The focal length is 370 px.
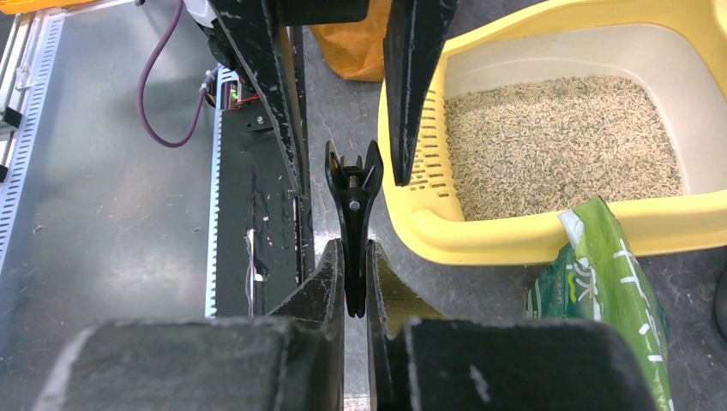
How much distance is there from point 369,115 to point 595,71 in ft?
1.011

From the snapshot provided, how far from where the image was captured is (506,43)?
449 mm

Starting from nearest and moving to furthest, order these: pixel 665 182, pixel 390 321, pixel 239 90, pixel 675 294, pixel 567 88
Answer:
pixel 390 321, pixel 675 294, pixel 665 182, pixel 567 88, pixel 239 90

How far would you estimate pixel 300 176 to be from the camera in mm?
153

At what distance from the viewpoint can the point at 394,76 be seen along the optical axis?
146 millimetres

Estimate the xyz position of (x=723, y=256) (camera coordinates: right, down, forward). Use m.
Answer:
(0.399, 0.055, 0.404)

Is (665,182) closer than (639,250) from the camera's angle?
No

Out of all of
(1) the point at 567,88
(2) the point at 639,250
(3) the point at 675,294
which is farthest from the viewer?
(1) the point at 567,88

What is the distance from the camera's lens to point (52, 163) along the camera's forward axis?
0.616 meters

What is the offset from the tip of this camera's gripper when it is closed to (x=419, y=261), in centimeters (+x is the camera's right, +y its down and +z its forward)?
(7.3, 5.1, 30.9)

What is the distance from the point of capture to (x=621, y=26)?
0.424m

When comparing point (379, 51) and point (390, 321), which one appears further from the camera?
point (379, 51)

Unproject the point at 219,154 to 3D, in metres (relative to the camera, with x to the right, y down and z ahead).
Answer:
(-0.216, -0.079, 0.561)

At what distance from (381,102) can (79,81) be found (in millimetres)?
599

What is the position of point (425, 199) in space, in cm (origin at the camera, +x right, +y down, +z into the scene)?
(6.6, -0.8, 38.7)

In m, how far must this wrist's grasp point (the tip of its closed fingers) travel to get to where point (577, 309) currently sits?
0.227

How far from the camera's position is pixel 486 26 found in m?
0.414

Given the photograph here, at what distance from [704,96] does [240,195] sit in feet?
1.870

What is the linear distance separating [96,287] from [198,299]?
0.165 meters

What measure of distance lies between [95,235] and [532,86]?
672 millimetres

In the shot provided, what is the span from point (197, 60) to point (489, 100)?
1.618ft

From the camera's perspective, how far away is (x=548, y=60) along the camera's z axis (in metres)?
0.479

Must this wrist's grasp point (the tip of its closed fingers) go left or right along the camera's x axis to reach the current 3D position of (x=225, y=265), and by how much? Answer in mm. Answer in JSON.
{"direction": "left", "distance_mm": 183}

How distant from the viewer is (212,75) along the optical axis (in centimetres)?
61.6

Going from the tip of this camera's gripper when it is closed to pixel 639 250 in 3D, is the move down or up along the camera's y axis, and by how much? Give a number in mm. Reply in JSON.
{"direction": "down", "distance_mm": 24}

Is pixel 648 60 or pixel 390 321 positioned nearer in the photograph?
pixel 390 321

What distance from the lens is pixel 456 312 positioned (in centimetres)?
43.2
